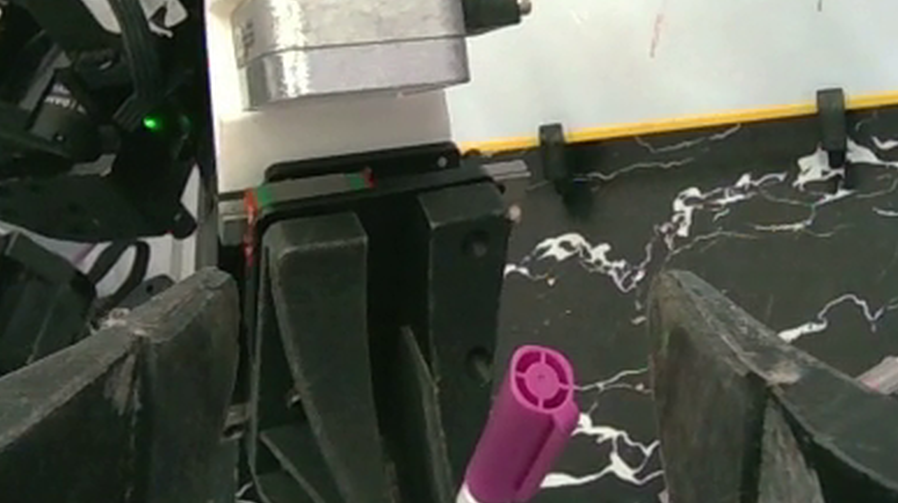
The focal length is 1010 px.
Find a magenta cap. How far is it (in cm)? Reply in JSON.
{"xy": [534, 413], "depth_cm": 16.8}
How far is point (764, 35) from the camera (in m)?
0.52
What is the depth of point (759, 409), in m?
0.09
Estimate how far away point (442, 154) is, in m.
0.25
